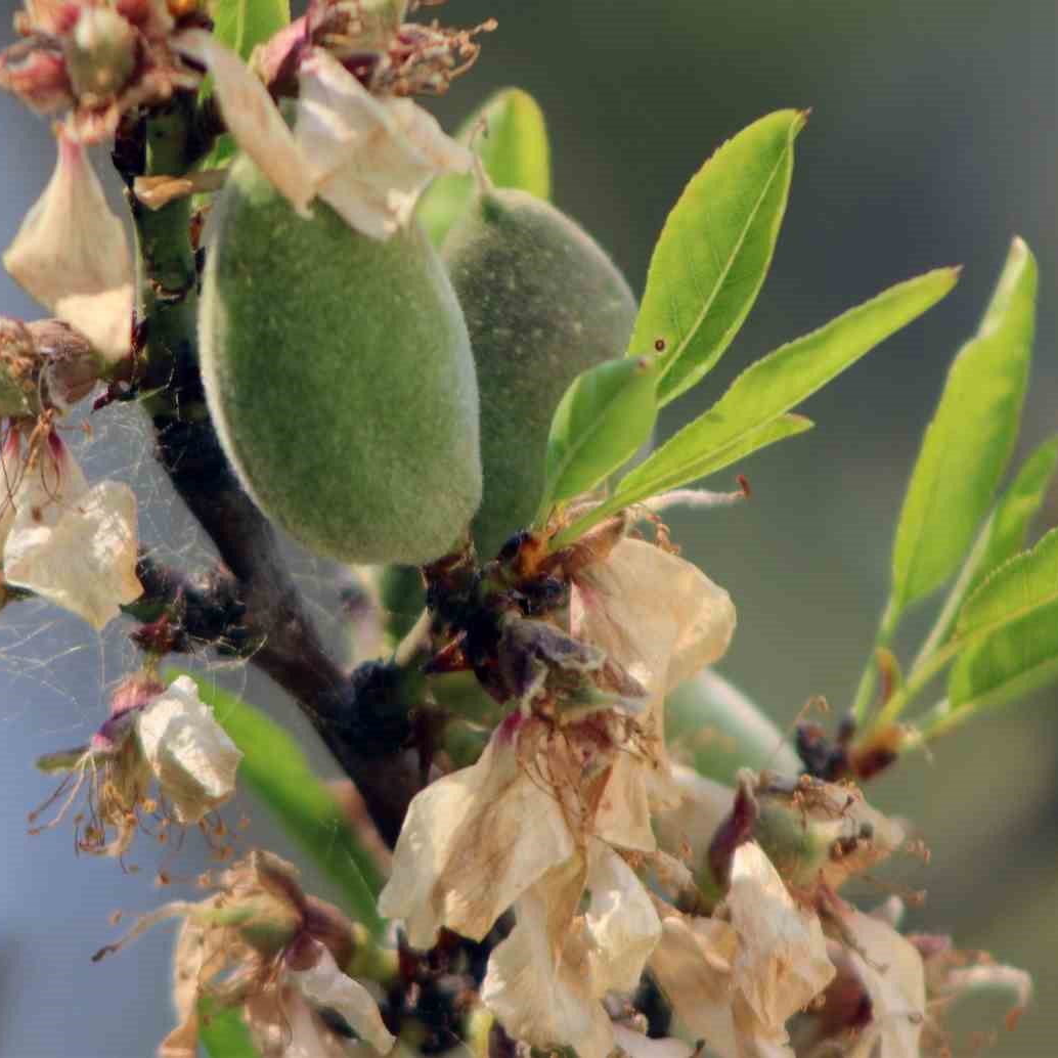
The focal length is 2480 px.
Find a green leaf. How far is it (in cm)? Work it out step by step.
Location: (969, 439)
Edges: (904, 610), (1030, 256)
Apparent span = sqrt((1030 - 904)**2 + (610 - 256)**2) = 376 px
Physical span ~ 2.7 cm
Depth = focal length * physical span / apparent span = 2480 * 2.7 / 376 = 17.8 cm
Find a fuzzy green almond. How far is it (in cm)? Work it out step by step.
Location: (339, 379)
Edges: (240, 163), (421, 562)
Apparent span = sqrt((421 - 240)**2 + (562 - 163)**2) = 438 px
Physical span ~ 2.4 cm
Depth = focal length * physical span / apparent span = 2480 * 2.4 / 438 = 13.6 cm
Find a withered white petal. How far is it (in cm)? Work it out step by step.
Location: (474, 845)
Edges: (405, 927), (535, 775)
Apparent span = sqrt((535 - 405)**2 + (927 - 775)**2) = 200 px
Physical span ~ 1.1 cm
Depth = focal length * physical span / apparent span = 2480 * 1.1 / 200 = 13.6 cm
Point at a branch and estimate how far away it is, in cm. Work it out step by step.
Location: (227, 501)
Edges: (122, 141), (391, 842)
Apparent span = sqrt((391 - 122)**2 + (842 - 141)**2) = 751 px
Physical span ~ 4.5 cm
Depth = focal length * physical span / apparent span = 2480 * 4.5 / 751 = 14.9 cm
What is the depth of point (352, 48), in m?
0.133
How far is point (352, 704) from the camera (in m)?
0.155
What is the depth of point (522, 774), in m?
0.140
